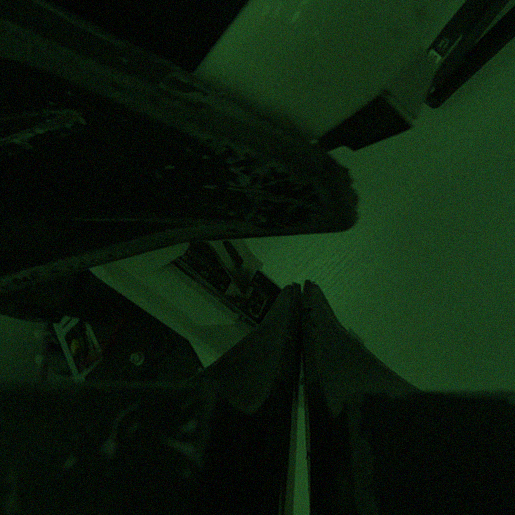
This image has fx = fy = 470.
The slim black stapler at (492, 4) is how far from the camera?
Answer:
It's 376 millimetres away.
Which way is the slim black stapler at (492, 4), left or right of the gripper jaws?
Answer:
From what I can see, right.
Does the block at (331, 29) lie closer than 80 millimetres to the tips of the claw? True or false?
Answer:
false
